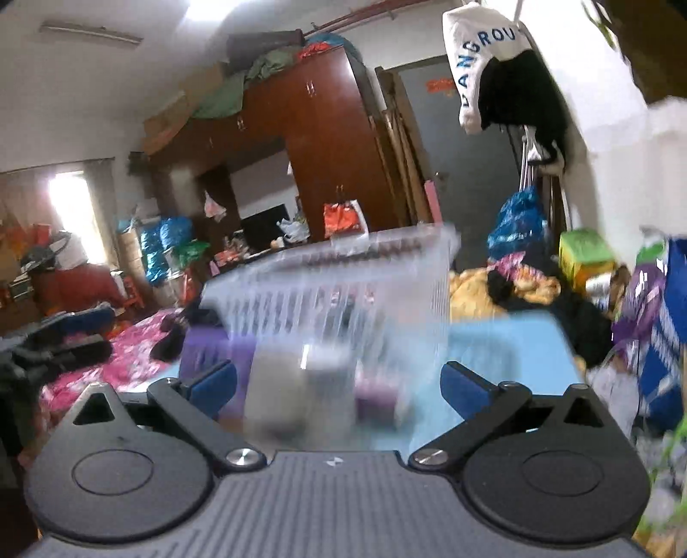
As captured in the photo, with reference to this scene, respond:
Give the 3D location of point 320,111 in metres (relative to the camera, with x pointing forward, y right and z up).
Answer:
(2.387, -0.161, 1.471)

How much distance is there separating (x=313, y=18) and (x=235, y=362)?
141.85 inches

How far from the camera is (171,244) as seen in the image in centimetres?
299.5

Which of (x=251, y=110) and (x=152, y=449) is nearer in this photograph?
(x=152, y=449)

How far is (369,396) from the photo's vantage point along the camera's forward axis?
25.1cm

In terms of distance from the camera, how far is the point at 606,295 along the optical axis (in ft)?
2.514

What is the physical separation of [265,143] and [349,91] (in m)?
0.944

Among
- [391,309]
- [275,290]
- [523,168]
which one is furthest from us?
[523,168]

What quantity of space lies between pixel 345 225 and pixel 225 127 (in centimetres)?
161.1

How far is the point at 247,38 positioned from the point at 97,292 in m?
2.964

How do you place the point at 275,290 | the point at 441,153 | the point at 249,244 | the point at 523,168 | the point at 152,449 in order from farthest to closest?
the point at 249,244 → the point at 441,153 → the point at 523,168 → the point at 275,290 → the point at 152,449

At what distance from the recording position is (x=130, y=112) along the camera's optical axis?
3.121 metres

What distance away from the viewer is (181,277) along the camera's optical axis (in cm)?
298.2

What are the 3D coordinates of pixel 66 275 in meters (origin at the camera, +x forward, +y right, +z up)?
(2.237, -2.624, 0.115)

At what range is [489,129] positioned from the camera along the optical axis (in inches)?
88.23

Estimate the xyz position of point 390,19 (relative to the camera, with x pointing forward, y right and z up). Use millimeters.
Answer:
(2320, 503, 2665)

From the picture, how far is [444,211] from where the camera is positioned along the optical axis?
2.596 m

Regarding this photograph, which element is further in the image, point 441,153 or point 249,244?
point 249,244

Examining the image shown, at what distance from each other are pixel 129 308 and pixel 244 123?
2252 millimetres

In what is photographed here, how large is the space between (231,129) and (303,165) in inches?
36.07

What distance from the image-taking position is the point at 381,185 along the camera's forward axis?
7.957 ft

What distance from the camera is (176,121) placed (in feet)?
9.636

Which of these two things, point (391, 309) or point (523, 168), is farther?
point (523, 168)
